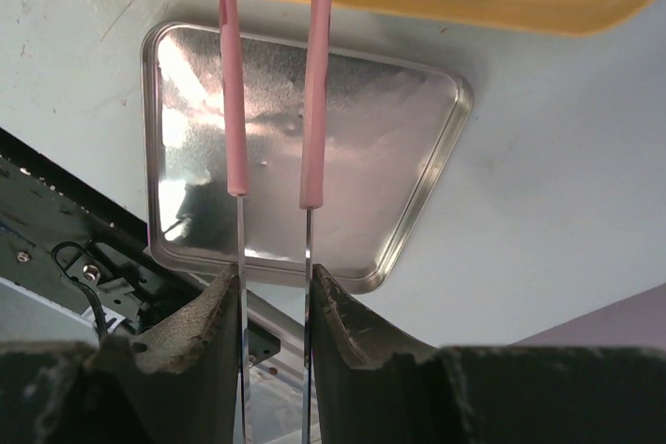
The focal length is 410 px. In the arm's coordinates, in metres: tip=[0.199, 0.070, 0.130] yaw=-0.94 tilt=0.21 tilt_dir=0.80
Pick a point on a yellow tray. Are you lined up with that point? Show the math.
Yellow tray: pixel (569, 14)
Going straight down, the gripper lands at: (283, 121)
Error right in the picture ~ 0.145 m
Error up in the picture ~ 0.059 m
Picture right, in the arm's axes = (cos(yaw), sin(yaw)) = (cos(-0.94), sin(-0.94)) = (0.590, -0.808)
Picture up, in the arm's axes = (-sin(yaw), cos(yaw)) = (0.808, 0.590)
Move = error right * picture right + error up * picture up = 0.145 * (0.590, -0.808) + 0.059 * (0.808, 0.590) = (0.133, -0.082) m
Goal = tip + move = (0.199, 0.070) + (0.133, -0.082) = (0.332, -0.012) m
Length of the move = sqrt(0.133**2 + (-0.082)**2) = 0.156 m
Lined up (within 0.02 m)? 0.156 >= 0.02, so no
